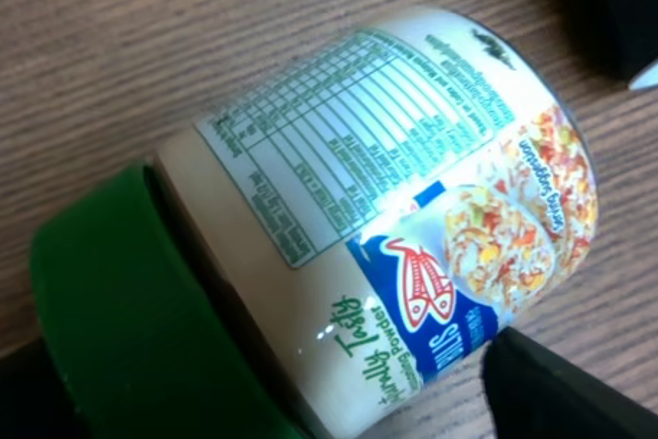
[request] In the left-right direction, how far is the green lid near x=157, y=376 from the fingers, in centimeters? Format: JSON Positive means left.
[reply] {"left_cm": 1.8}
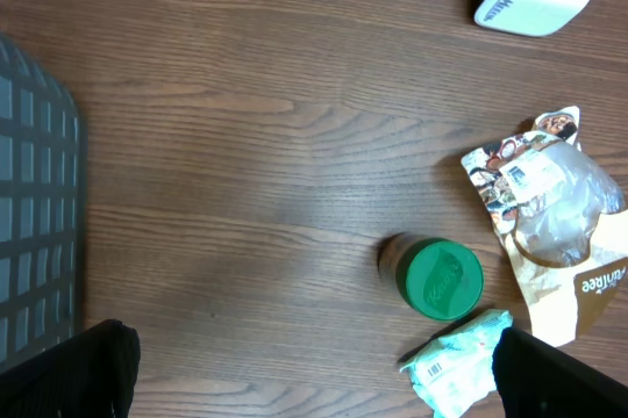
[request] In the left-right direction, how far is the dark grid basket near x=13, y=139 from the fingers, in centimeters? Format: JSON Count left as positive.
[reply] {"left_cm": 17.8}
